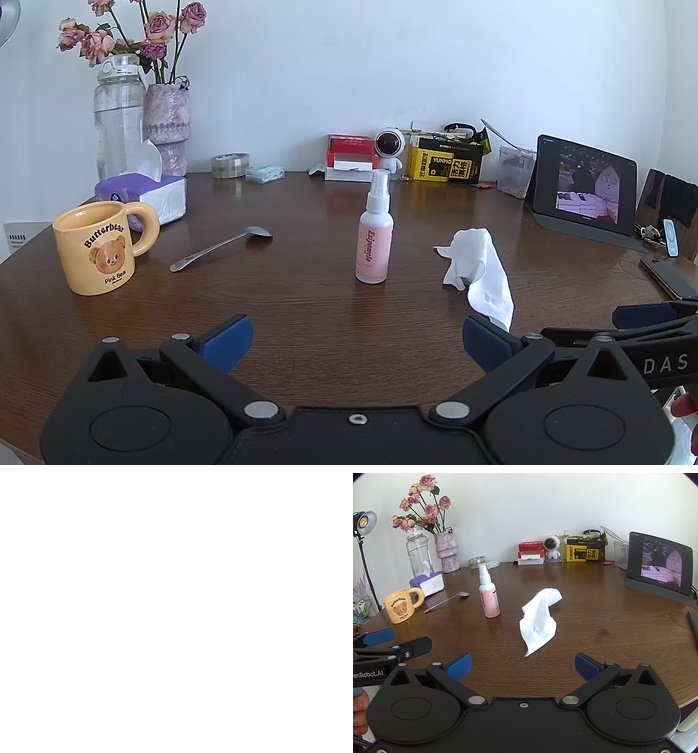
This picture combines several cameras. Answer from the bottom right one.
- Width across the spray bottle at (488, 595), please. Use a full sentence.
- The spray bottle at (488, 595) is roughly 3.6 centimetres across.
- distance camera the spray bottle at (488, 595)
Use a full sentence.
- The spray bottle at (488, 595) has a depth from the camera of 31.8 centimetres.
